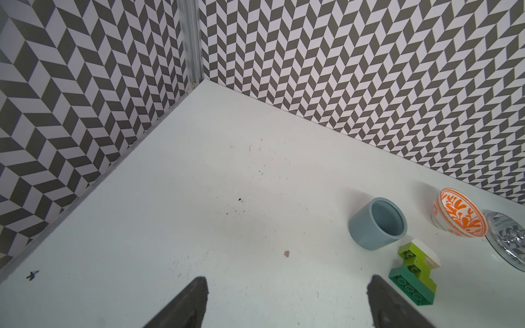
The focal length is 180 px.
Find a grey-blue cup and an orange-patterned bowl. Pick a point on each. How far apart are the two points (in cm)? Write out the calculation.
Grey-blue cup: at (369, 226), depth: about 32.6 cm
Orange-patterned bowl: at (465, 220), depth: about 44.5 cm
Difference across the image: about 29.7 cm
Depth difference = 44.5 - 32.6 = 11.9 cm
Straight-line distance = sqrt(difference across the image^2 + depth difference^2) = sqrt(29.7^2 + 11.9^2) = 32.0 cm
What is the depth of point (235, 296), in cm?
26.9
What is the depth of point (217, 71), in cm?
53.4
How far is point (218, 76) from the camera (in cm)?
54.5
